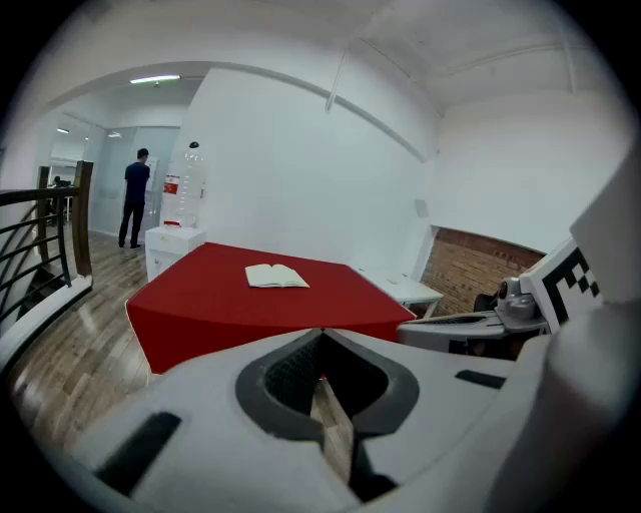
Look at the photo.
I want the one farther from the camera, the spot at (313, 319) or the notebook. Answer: notebook
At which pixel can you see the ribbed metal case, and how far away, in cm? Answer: not in this picture
